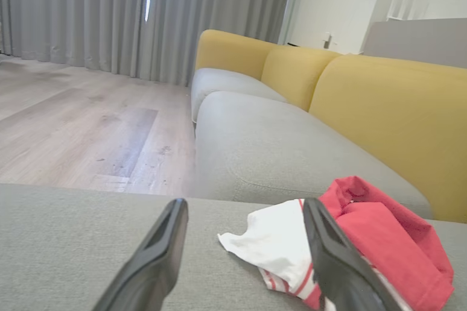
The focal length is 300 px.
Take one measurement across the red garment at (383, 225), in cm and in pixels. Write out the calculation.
Actual size ≈ 18.4 cm
Edge pixels: (340, 179), (449, 296)
Size in pixels = sqrt((449 - 340)^2 + (296 - 179)^2) = 160 px
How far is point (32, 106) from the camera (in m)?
1.77
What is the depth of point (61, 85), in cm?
235.1
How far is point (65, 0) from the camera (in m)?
2.94
